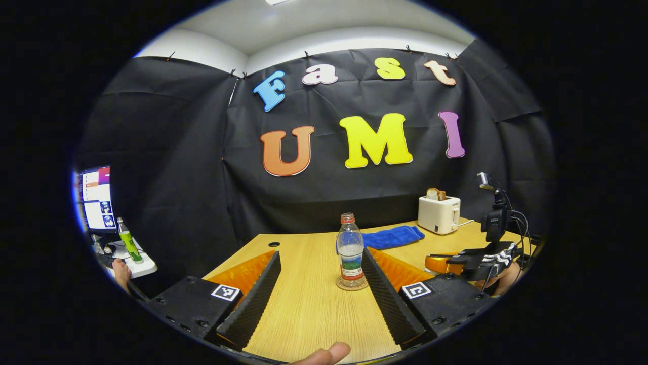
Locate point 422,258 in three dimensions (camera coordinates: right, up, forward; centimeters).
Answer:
(29.7, -24.6, 36.7)

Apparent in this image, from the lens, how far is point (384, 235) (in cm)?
54.5

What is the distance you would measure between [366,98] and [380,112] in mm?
119

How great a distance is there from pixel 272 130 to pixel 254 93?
15.66 inches

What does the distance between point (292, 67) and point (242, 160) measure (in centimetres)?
79.2

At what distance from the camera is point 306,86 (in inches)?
30.58

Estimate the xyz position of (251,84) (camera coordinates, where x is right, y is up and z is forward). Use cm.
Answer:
(-50.4, 80.6, 84.9)

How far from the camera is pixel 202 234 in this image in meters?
0.62

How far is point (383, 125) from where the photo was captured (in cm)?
69.1

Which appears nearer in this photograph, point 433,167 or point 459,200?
point 459,200

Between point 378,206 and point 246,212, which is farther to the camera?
point 246,212

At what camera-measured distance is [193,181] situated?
2.050 ft

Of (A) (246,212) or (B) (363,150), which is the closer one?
(B) (363,150)

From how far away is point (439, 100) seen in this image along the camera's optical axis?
65.6cm

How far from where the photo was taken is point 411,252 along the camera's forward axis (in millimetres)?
426

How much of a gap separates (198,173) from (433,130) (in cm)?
124.3

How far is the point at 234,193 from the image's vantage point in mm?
805

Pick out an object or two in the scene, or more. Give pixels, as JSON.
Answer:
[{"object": "water bottle", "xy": [350, 252]}, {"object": "desk", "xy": [309, 309]}]
